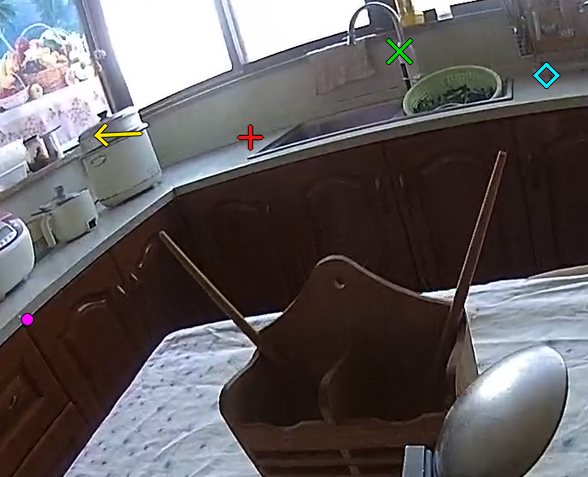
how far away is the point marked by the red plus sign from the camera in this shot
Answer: 2.15 m
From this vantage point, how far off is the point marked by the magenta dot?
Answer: 1.15 m
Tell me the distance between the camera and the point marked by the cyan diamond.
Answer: 1.50 m
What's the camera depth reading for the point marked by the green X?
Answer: 1.68 m
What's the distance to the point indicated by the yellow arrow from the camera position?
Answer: 1.79 m
